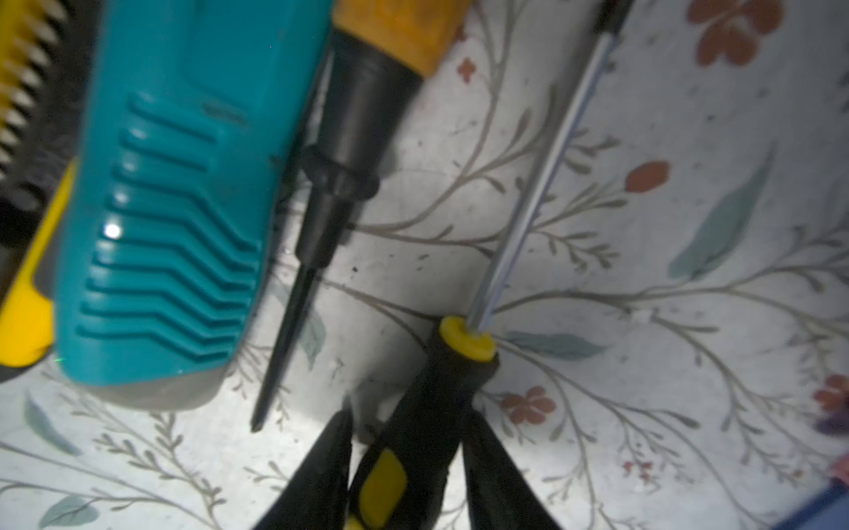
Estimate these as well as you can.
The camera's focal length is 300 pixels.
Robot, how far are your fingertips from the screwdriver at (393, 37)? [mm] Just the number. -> 96
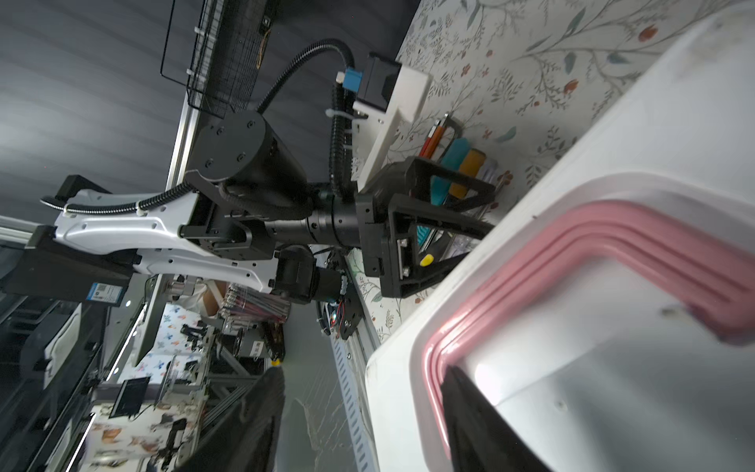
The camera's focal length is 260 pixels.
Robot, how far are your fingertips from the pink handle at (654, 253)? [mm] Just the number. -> 103
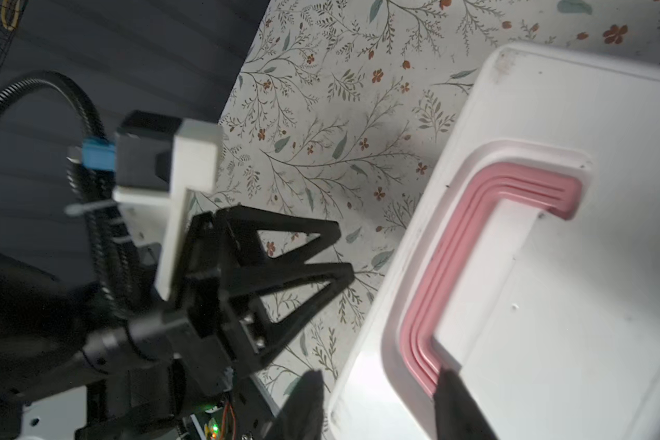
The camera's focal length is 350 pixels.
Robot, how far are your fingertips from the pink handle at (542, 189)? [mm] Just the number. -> 125
